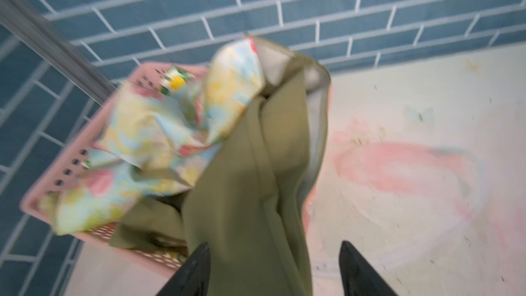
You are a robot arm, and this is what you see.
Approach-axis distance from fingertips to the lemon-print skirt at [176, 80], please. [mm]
256 millimetres
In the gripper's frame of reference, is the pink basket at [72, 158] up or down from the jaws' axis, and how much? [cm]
6.2 centimetres down
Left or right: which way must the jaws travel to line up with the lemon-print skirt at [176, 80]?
left
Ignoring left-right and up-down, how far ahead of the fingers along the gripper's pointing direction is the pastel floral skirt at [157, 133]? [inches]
5.3 inches
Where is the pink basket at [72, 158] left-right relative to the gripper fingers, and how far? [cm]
27.9 centimetres to the left
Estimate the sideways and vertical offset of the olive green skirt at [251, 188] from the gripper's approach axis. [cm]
1.9 centimetres to the left, 4.0 centimetres down
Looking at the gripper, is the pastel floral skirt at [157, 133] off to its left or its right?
left
